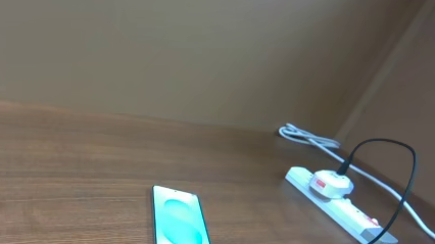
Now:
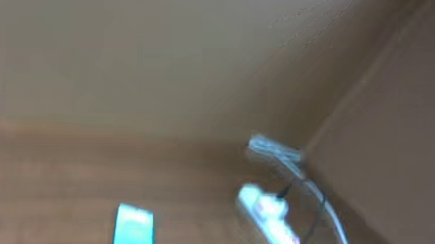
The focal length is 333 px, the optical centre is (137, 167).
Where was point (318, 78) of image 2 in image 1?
[346, 51]
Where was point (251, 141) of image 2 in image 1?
[281, 128]
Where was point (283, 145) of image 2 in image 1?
[314, 134]
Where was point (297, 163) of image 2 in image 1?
[336, 151]
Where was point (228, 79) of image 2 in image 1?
[253, 52]
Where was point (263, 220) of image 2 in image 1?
[326, 199]
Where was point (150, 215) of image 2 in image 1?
[194, 196]
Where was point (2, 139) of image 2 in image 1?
[2, 121]
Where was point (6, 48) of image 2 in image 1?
[4, 10]
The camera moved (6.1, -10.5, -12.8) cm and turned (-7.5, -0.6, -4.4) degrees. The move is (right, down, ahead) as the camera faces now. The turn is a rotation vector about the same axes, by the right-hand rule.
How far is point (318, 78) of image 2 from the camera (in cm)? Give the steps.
Match in image 1: (346, 51)
Lens distortion: small
Corrected for the turn = (346, 51) rotated by (7.5, 0.6, 4.4) degrees = (373, 17)
Parallax in y = 17 - 78 = -61 px
Pixels from centre = 17 - 167 = -150 px
Depth = (focal length * move down - pixels from centre * move ahead) / parallax = (333 * (-10.5) - (-150) * (-12.8)) / (-61) = (-3496.5 - 1920) / (-61) = -5416.5 / (-61) = 88.8 cm
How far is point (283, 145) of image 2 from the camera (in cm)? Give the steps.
Match in image 1: (314, 134)
Lens distortion: small
Corrected for the turn = (314, 134) rotated by (7.5, 0.6, 4.4) degrees = (326, 103)
Parallax in x = 326 - 283 = 43 px
Pixels from centre = 326 - 137 = 189 px
Depth = (focal length * move right - pixels from centre * move ahead) / parallax = (333 * 6.1 - 189 * (-12.8)) / 43 = (2031.3 - (-2419.2)) / 43 = 4450.5 / 43 = 103.5 cm
